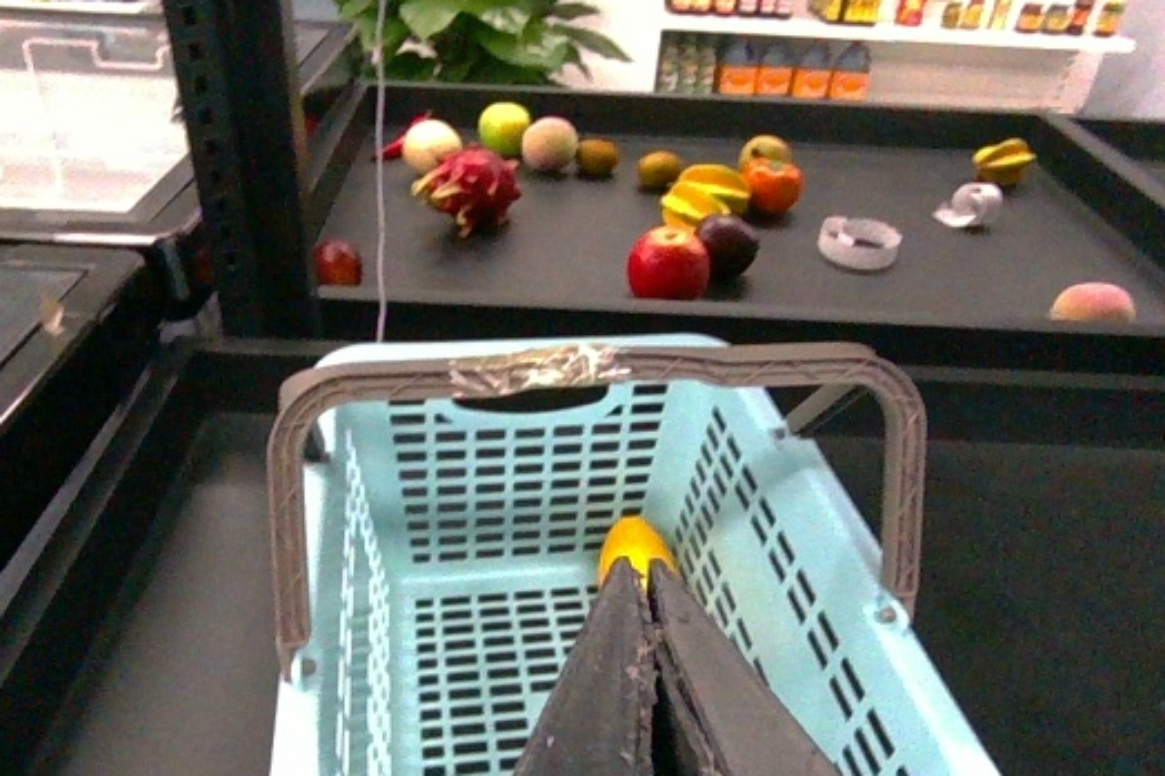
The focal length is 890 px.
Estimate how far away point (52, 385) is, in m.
0.652
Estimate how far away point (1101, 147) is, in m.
1.413
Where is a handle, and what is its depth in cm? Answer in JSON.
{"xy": [834, 365], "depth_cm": 39.9}
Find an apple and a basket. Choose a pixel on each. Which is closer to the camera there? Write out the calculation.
Apple: pixel (670, 265), depth ≈ 103.9 cm
Basket: pixel (443, 521), depth ≈ 66.8 cm
Compare the depths: 66.8 < 103.9
Answer: basket
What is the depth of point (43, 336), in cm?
68.9
